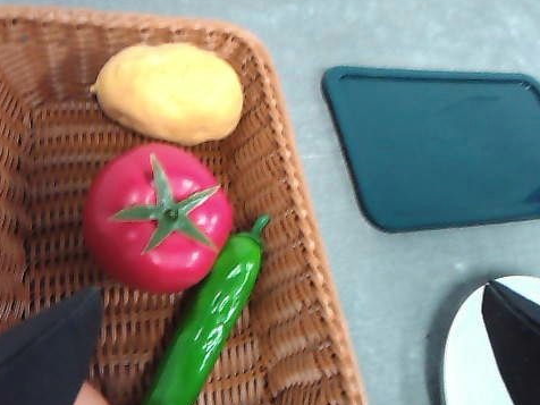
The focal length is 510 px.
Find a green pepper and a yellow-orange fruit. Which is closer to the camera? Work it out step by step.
Green pepper: at (201, 337), depth ≈ 28.2 cm
Yellow-orange fruit: at (169, 92), depth ≈ 31.8 cm
Comparison: 28.2 < 31.8
Closer: green pepper
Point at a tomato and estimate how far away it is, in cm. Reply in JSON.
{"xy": [158, 218], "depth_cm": 26.5}
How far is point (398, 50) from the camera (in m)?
0.526
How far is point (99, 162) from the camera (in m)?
0.345
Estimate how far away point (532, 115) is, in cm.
54.2
